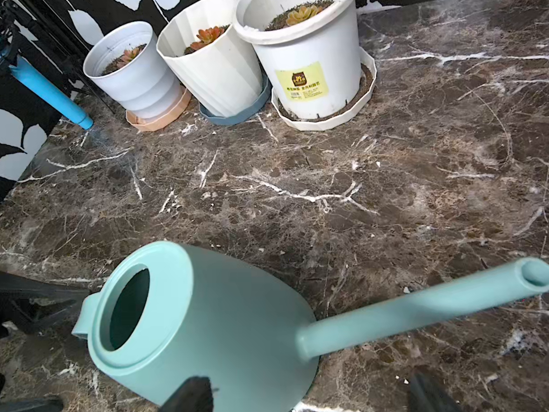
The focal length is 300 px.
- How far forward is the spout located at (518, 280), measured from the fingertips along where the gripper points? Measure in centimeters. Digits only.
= 7.3
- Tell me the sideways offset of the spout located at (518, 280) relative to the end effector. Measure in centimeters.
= right: 11.7
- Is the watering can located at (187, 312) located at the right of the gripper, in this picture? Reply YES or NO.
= NO.
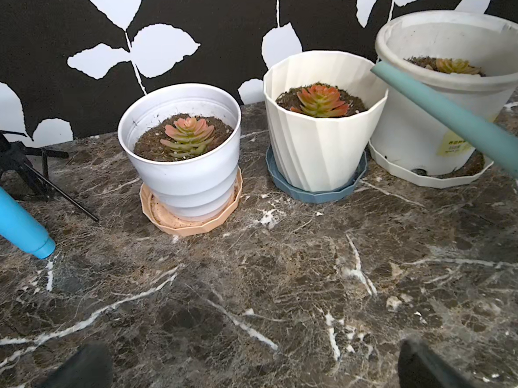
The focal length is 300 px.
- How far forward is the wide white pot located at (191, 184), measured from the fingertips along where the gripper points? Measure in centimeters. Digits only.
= 20.6
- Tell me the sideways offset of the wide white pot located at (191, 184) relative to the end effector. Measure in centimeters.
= left: 6.2
